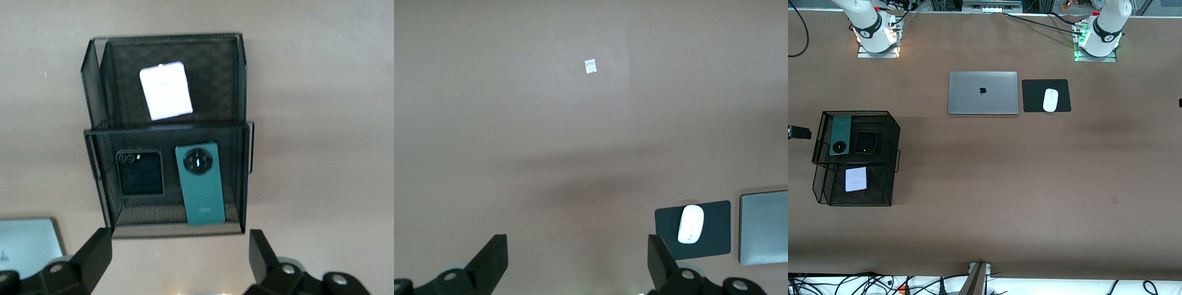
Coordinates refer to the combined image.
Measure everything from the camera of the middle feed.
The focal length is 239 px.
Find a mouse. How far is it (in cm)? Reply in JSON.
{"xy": [691, 224], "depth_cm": 63.2}
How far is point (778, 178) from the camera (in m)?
0.628
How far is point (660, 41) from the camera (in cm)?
55.3
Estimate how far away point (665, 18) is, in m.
0.542
